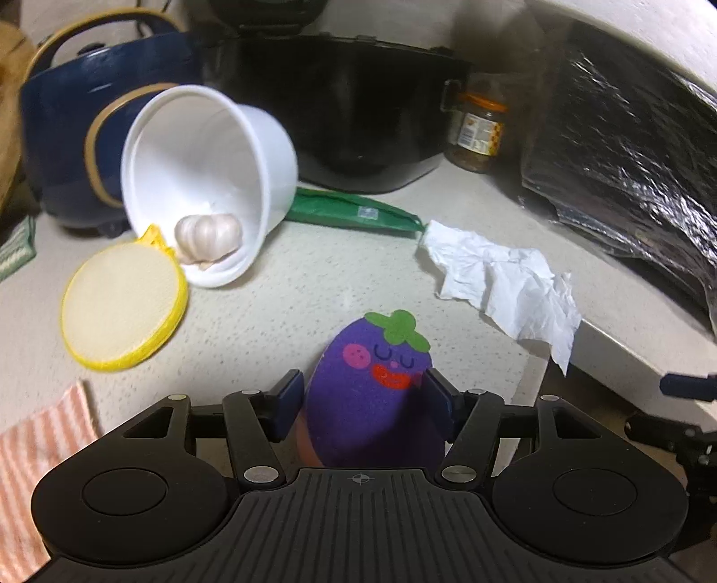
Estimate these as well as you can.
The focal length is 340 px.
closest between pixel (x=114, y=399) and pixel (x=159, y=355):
Pixel (x=114, y=399).
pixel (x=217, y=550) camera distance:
39 mm.
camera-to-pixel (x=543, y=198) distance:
369 mm.
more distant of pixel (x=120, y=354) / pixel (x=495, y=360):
Pixel (x=495, y=360).
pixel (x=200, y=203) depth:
253 mm.
